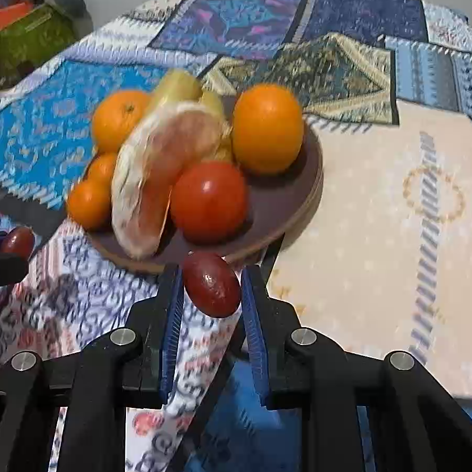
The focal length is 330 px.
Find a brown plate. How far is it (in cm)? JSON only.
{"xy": [280, 201], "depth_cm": 21.3}
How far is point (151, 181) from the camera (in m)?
0.196
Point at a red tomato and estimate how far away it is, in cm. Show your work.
Location: (210, 193)
Opposite edges: (208, 161), (208, 242)
Size in the image = 242 - 161 = 81 px
Physical size ~ 4.9 cm
Depth = focal length * physical size / size in the image = 330 * 4.9 / 81 = 20.0 cm
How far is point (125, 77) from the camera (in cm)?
42.2
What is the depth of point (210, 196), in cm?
18.7
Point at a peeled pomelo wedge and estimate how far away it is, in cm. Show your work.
Location: (178, 134)
Opposite edges: (116, 236), (196, 103)
Size in the image = sqrt((196 - 116)**2 + (236 - 103)**2) = 155 px
Physical size ~ 9.9 cm
Depth = focal length * physical size / size in the image = 330 * 9.9 / 155 = 21.1 cm
